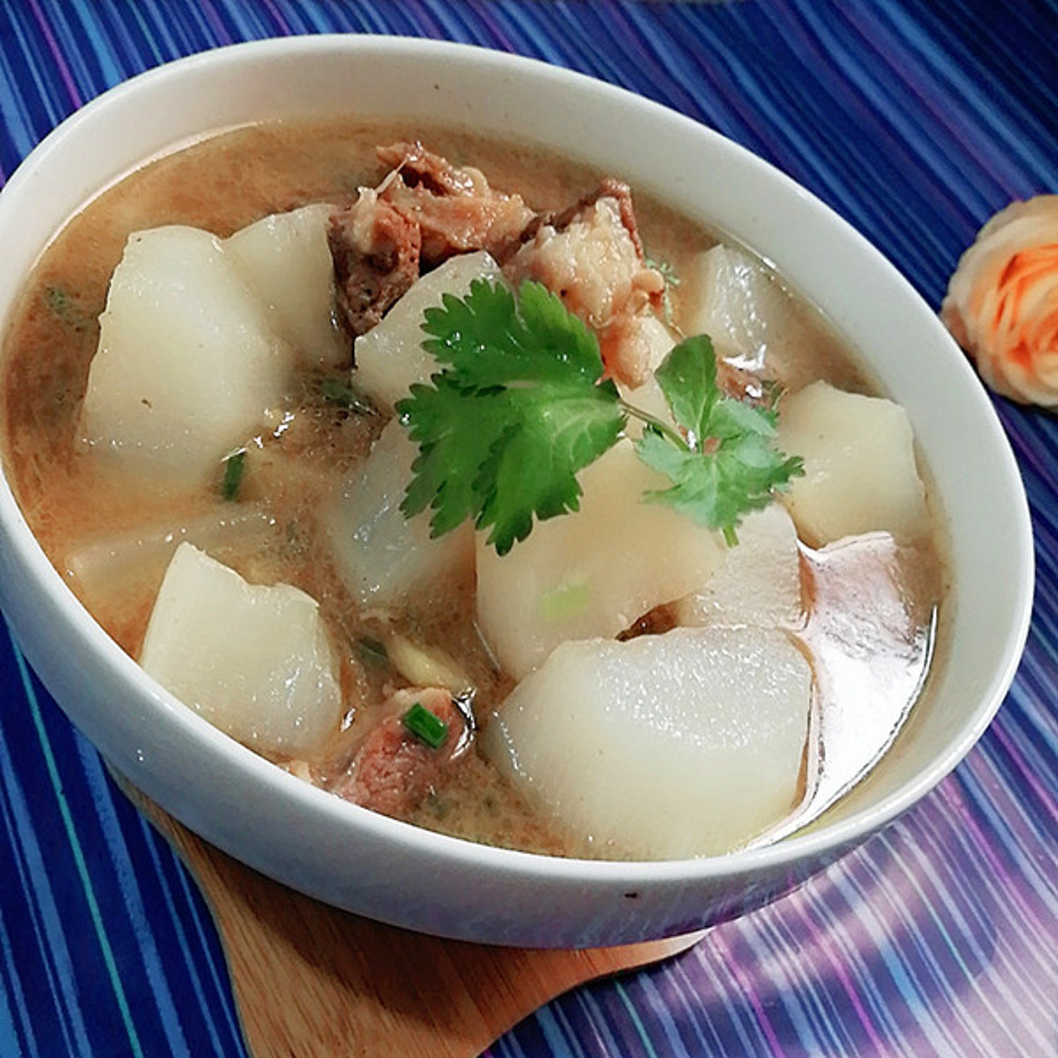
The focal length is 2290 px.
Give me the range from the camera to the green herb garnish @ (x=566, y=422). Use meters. It's 0.398 m away.
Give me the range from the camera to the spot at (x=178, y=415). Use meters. It's 0.418 m away.
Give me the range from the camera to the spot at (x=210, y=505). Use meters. It's 0.419 m away.
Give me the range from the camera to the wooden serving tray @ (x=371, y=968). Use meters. It's 0.403 m away.
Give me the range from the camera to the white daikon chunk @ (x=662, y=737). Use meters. It's 0.390 m away.
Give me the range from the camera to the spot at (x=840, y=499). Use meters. It's 0.458 m away.
